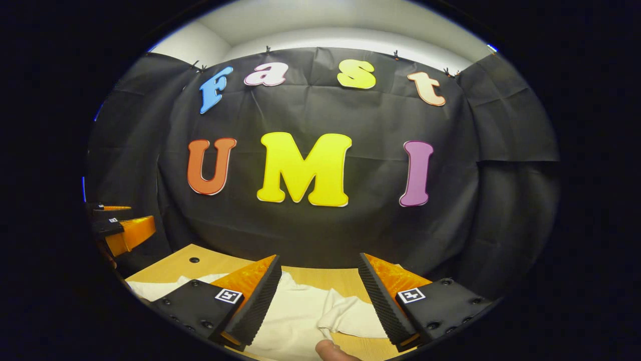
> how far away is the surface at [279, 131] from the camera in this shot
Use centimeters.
66.3 centimeters
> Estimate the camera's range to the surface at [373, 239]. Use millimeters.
665 millimeters
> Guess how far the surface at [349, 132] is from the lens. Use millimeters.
668 millimeters
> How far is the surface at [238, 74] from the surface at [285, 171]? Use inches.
31.0 inches
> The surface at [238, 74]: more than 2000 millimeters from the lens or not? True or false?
false
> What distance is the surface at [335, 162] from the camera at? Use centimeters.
65.7 centimeters
